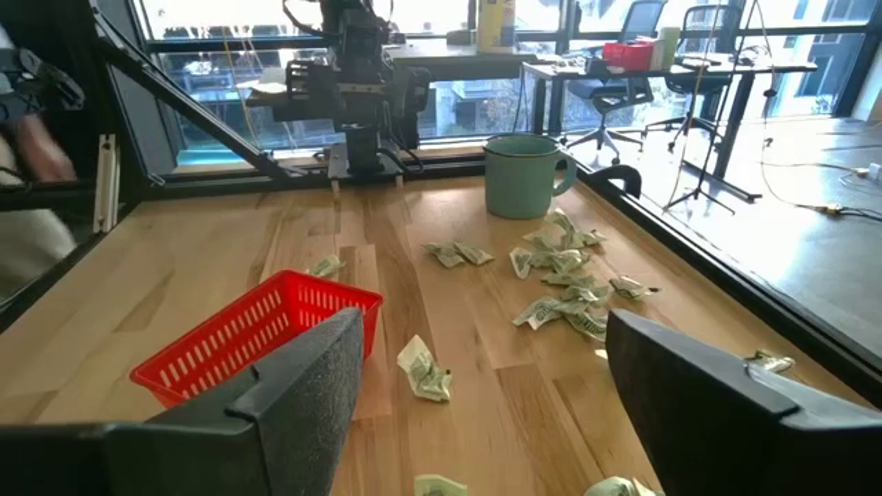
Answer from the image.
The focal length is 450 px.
Operator: Report the distance the stray sachet at (430, 379) lies ahead of the fingertips along the gripper's heading. I need it in cm. No need to be exact. Reply in plain English.
Robot: That'd be 22 cm.
Operator: Question for the scene: gripper goes 40 cm ahead in its facing direction — is the basket at (295, 298) still beyond it?
Robot: No
Operator: Which way, and how far, should the hand shift sideways to be centered on the basket at (295, 298)? I need it in cm. No need to be exact. Reply in plain English.
Robot: It comes to 15 cm left.
Operator: how much to move the arm left or right and up or down so it lines up with the stray sachet at (430, 379)
I need it in cm. No need to be exact. Reply in plain English.
Robot: Go 2 cm left and 18 cm down.
